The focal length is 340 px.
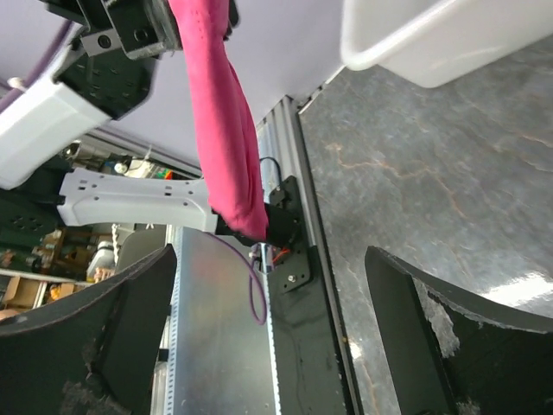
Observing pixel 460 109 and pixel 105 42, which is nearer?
pixel 105 42

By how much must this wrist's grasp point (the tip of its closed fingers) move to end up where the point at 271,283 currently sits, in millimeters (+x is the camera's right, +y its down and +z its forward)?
(-3, 103, 411)

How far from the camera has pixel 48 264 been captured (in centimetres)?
413.2

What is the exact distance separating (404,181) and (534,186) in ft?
0.449

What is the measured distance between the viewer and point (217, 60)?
0.329 ft

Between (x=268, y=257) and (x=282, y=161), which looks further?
(x=282, y=161)

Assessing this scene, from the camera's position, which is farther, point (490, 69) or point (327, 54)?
point (327, 54)

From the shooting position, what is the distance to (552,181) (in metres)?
0.295

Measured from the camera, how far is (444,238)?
357mm

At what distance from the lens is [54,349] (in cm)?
6.7

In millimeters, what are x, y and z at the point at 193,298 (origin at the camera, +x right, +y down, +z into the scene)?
(-186, 207, 775)

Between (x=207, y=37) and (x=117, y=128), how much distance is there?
2.387 ft

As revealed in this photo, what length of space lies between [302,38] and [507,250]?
50.0 cm

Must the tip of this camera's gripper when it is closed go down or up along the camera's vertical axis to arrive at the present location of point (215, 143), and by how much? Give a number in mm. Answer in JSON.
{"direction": "up", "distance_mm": 43}

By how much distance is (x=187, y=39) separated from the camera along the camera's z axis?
0.100 meters

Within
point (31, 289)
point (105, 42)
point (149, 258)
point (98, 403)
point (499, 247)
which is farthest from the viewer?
point (31, 289)

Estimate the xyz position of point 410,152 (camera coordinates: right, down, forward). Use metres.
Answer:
(0.171, -0.070, 0.424)

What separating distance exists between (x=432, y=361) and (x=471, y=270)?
11.07 inches

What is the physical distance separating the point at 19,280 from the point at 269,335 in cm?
351.4

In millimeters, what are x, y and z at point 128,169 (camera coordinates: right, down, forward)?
(-601, -161, 1380)

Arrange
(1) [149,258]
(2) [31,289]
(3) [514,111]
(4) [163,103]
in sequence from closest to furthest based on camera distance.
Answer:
(1) [149,258] < (3) [514,111] < (4) [163,103] < (2) [31,289]

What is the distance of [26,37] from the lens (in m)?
0.562

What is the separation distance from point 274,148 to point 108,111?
1.399 feet

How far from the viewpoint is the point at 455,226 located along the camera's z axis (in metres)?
0.351

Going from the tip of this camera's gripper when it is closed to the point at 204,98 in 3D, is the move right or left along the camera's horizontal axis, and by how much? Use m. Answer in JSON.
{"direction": "left", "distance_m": 0.020}

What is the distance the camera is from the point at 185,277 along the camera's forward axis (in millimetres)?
848

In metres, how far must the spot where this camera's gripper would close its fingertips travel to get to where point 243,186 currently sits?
0.039
